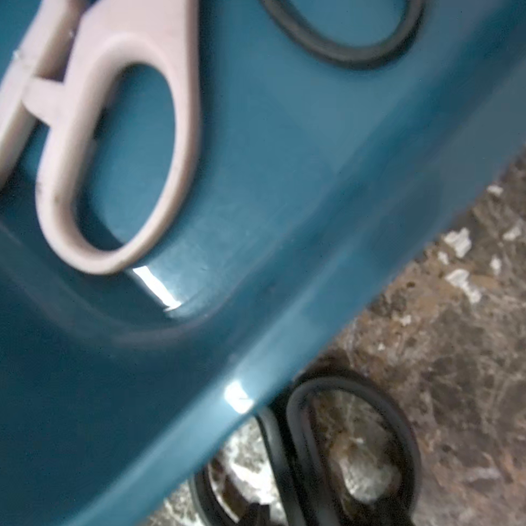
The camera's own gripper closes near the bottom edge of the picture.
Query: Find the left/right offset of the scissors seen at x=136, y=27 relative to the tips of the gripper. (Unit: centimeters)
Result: 4.0 cm to the left
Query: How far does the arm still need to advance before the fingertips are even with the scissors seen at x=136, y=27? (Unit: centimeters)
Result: 3.5 cm
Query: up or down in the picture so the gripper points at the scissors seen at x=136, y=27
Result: up
